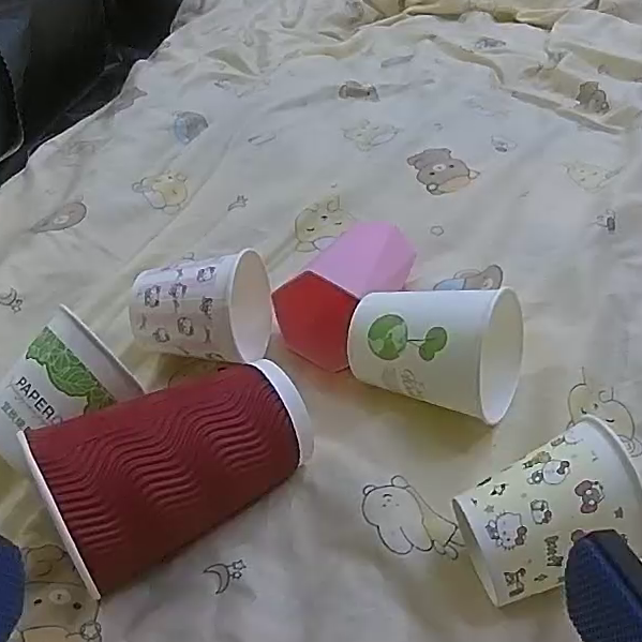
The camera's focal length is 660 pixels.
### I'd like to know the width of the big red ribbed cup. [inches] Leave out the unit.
2.8

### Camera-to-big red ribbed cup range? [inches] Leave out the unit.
10.9

